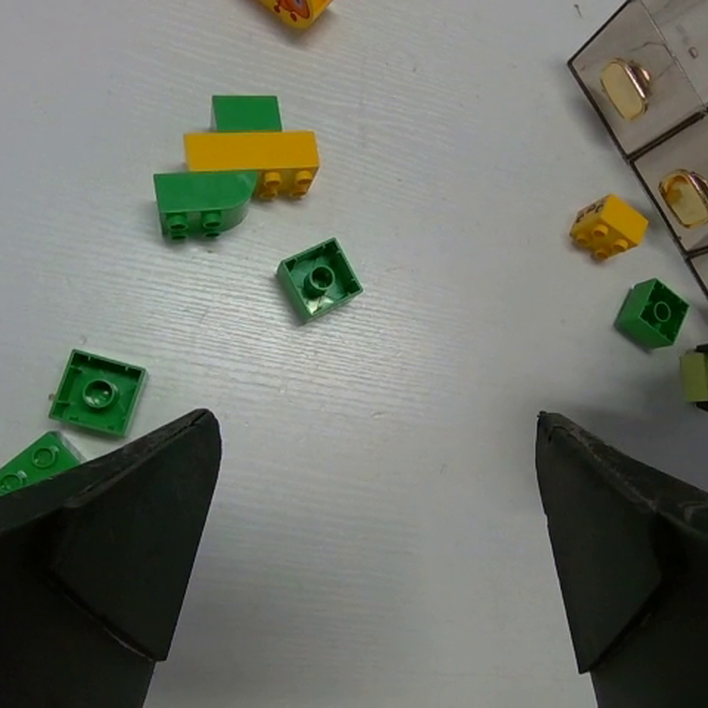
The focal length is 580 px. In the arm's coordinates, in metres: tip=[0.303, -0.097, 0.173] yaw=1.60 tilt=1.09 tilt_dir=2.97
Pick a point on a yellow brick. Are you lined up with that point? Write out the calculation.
Yellow brick: pixel (283, 158)
Where the gripper would land, going straight down: (273, 441)
Error right in the picture ≈ -0.006 m
Error up in the picture ≈ 0.137 m
Picture right, in the arm's axes = (cos(yaw), sin(yaw)) = (cos(1.60), sin(1.60)) = (-0.029, 1.000)
Picture up, in the arm's axes = (-sin(yaw), cos(yaw)) = (-1.000, -0.029)
Move = error right · picture right + error up · picture up = -0.006 · (-0.029, 1.000) + 0.137 · (-1.000, -0.029) = (-0.137, -0.010) m
Goal = tip + move = (0.303, -0.097) + (-0.137, -0.010) = (0.166, -0.107) m
Distance to move = √((-0.137)² + (-0.010)²) = 0.137 m
Lined up (within 0.02 m)? 0.137 ≥ 0.02, so no
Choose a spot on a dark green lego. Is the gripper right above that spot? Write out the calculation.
Dark green lego: pixel (101, 390)
Where the gripper would land, going straight down: (273, 441)
Error right in the picture ≈ -0.081 m
Error up in the picture ≈ 0.021 m
Picture right, in the arm's axes = (cos(yaw), sin(yaw)) = (cos(1.60), sin(1.60)) = (-0.029, 1.000)
Picture up, in the arm's axes = (-sin(yaw), cos(yaw)) = (-1.000, -0.029)
Move = error right · picture right + error up · picture up = -0.081 · (-0.029, 1.000) + 0.021 · (-1.000, -0.029) = (-0.019, -0.082) m
Goal = tip + move = (0.303, -0.097) + (-0.019, -0.082) = (0.284, -0.179) m
Distance to move = √((-0.019)² + (-0.082)²) = 0.084 m
Lined up (within 0.02 m)? 0.084 ≥ 0.02, so no
